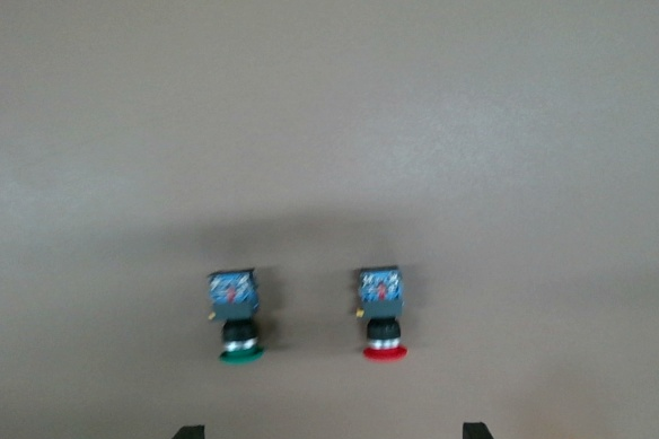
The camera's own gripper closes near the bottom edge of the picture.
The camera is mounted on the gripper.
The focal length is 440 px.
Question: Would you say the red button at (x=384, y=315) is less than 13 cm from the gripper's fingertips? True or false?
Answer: false

